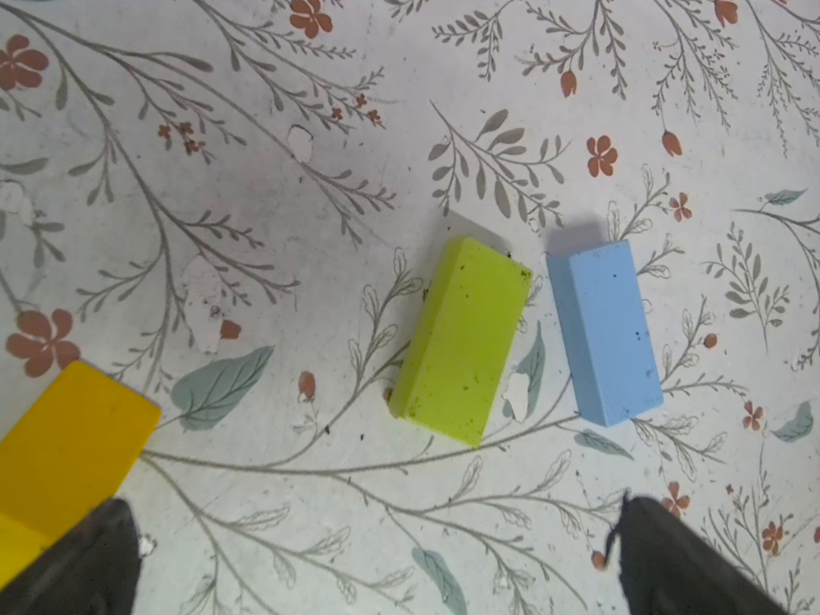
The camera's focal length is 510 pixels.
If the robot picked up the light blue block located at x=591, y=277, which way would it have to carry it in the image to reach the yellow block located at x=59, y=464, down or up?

down

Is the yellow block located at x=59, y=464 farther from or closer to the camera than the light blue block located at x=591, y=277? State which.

closer

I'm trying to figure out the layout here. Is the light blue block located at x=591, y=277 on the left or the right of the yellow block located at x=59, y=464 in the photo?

right

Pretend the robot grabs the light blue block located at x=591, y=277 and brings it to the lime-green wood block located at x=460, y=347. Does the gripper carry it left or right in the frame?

left

